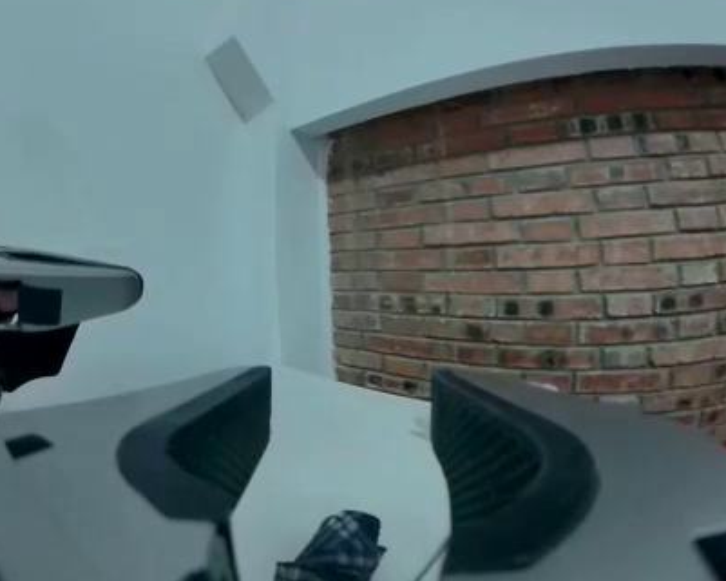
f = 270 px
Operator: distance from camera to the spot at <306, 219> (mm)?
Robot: That's 776 millimetres.
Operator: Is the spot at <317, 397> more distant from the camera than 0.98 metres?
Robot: Nope.
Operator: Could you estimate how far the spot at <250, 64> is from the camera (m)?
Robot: It's 0.537 metres away.
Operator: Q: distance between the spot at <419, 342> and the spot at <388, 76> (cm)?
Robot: 68.7 centimetres or so.
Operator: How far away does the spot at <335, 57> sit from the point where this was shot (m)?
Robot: I'd estimate 0.573 metres.
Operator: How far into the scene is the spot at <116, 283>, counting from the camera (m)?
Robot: 0.125 metres or so.
